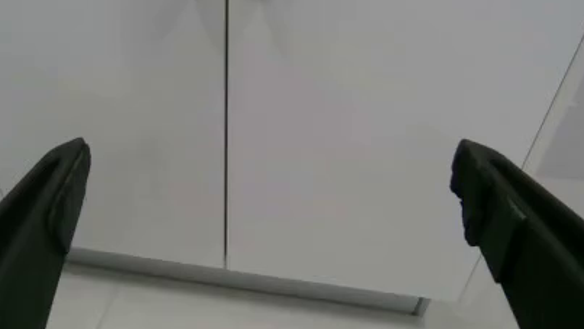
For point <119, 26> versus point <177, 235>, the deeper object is point <177, 235>.
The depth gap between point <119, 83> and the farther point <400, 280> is 0.15 meters.
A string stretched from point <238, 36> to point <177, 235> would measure 0.36 meters.
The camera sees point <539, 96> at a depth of 0.56 meters.
